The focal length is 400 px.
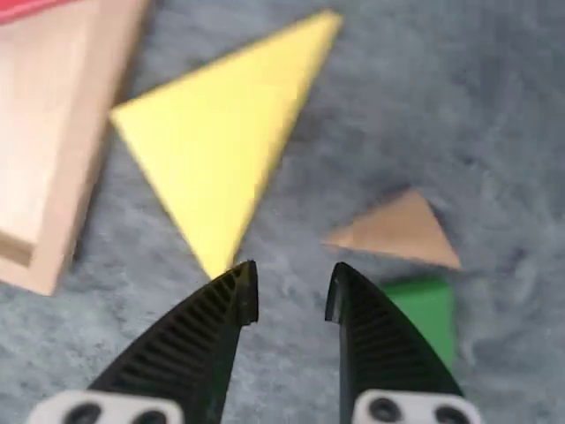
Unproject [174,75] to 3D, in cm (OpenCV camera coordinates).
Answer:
(-3.7, -4.2, 12.4)

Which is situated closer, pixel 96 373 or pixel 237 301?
pixel 237 301

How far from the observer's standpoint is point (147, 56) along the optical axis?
0.122m

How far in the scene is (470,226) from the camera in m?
0.142

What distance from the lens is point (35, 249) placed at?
0.478 feet

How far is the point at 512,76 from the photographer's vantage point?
0.122 meters

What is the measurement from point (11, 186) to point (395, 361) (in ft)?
0.455

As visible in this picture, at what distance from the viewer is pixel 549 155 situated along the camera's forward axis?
13.1cm

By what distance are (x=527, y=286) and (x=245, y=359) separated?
0.115 metres

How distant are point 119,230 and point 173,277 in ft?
0.087

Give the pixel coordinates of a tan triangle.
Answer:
[395, 231]

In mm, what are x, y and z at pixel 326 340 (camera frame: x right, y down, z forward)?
(14, 53, 164)

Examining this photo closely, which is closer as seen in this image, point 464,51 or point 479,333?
point 464,51

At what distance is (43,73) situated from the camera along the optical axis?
4.92 inches

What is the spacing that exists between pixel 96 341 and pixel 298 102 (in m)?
0.128

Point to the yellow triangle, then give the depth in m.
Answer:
(222, 150), 0.130 m

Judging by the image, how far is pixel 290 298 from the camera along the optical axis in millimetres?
156

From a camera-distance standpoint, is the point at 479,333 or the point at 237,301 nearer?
the point at 237,301

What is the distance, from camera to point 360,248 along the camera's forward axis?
0.140m
